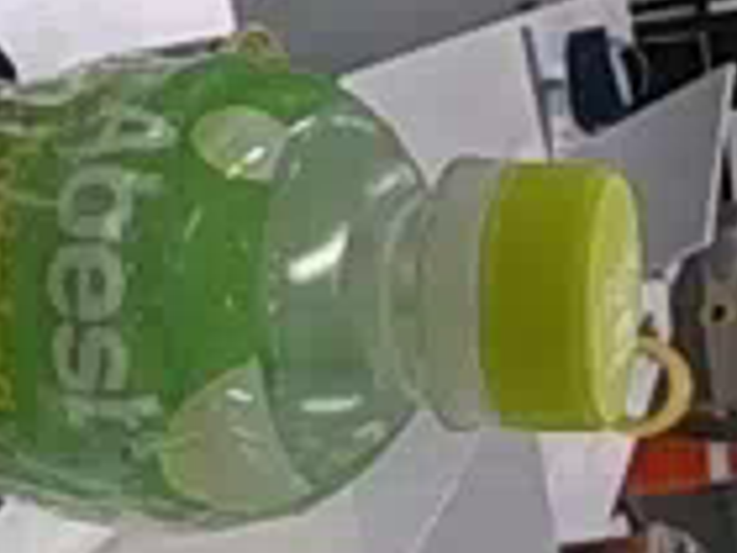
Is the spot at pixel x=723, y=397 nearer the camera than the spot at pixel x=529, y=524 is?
No.
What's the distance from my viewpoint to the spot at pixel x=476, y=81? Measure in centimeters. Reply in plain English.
About 104cm.
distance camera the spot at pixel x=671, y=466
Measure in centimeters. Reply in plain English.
Maybe 450cm.
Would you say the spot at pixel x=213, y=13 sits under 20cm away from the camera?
No.
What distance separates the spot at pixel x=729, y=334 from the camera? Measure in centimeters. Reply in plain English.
That's 800cm.
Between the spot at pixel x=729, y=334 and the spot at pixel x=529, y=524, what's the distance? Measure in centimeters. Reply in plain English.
roughly 803cm
